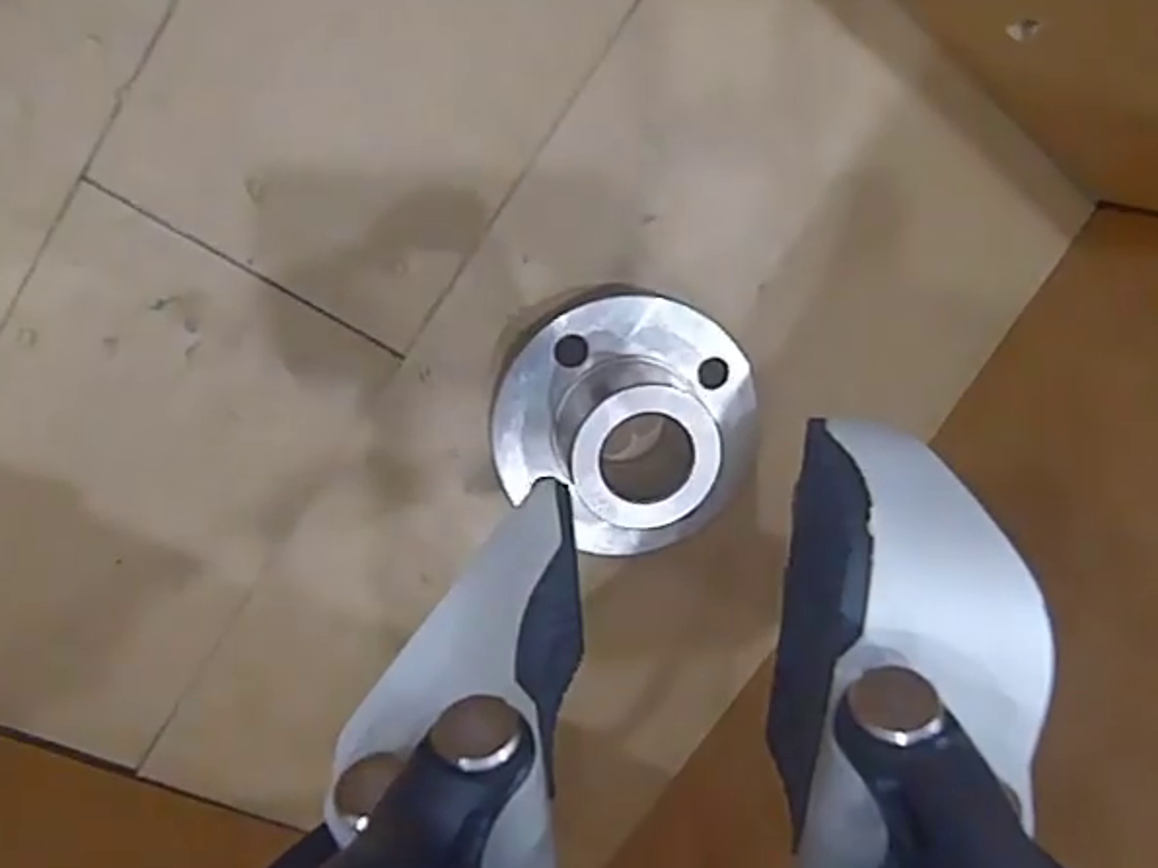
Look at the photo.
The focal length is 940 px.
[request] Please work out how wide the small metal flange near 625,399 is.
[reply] 5.5 centimetres
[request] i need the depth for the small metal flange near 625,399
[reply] 17.4 centimetres
